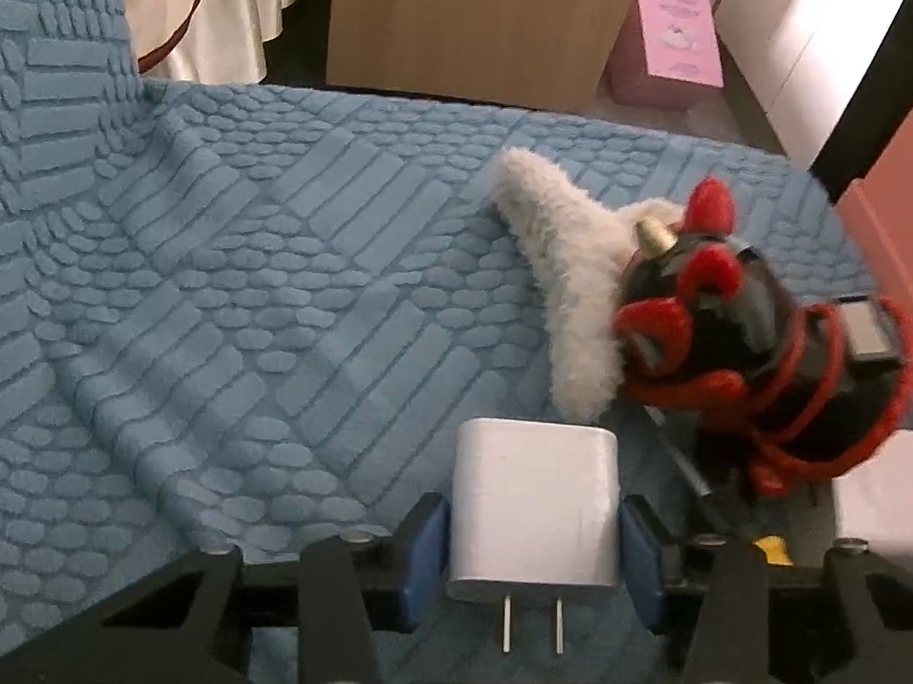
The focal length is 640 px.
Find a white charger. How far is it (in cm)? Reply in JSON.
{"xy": [533, 489], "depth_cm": 13.3}
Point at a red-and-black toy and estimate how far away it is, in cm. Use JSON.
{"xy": [803, 392], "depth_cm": 18.4}
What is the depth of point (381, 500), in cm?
19.4
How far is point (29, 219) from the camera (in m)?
0.183
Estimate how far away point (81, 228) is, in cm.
21.6
